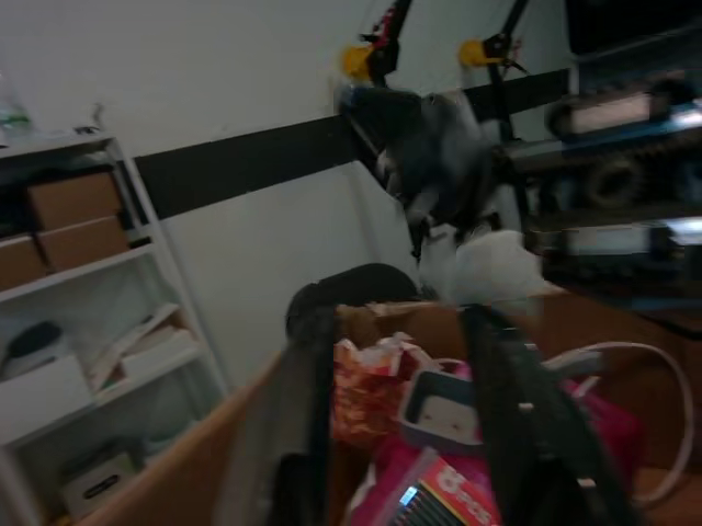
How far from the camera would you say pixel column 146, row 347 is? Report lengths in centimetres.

Around 125.6 cm

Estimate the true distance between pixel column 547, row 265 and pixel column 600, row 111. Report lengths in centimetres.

Around 4.4 cm

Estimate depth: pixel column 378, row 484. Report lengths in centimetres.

Around 27.3 cm

